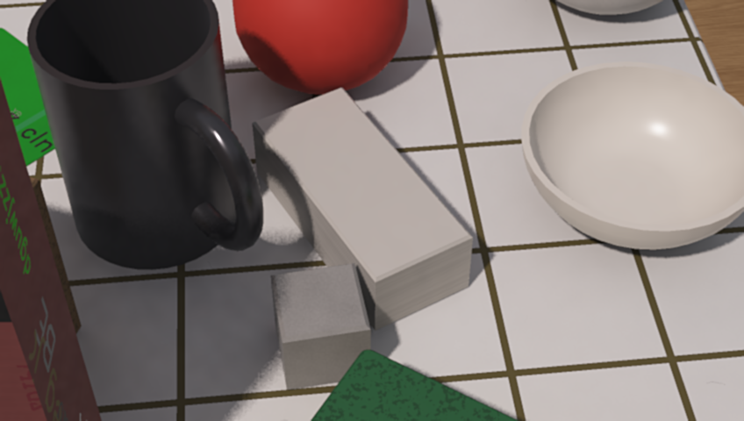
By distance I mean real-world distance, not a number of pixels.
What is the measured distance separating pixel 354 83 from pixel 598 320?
0.147 metres

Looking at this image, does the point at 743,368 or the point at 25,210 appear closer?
the point at 25,210

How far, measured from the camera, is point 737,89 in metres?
1.515

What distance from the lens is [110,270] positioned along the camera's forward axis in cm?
47.2

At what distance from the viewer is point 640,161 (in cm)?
50.6

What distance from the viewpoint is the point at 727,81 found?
5.008ft

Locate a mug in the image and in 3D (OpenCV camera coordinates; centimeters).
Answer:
[145, 129], at (-7.8, -2.8, 41.9)

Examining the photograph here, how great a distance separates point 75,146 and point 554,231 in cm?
18.8

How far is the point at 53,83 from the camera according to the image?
0.411 meters

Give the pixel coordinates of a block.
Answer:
(362, 205)

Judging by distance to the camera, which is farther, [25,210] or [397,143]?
[397,143]

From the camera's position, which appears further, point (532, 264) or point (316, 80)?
point (316, 80)

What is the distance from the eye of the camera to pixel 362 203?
1.491ft

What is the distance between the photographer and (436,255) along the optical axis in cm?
43.9

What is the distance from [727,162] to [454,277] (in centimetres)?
12.6

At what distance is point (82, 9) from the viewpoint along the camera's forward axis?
45.0 cm

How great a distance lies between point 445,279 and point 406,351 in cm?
3.1

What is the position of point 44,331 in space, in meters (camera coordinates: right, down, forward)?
(-0.087, 0.032, 0.322)

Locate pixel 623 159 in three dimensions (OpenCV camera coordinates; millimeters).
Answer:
(105, -21, 507)
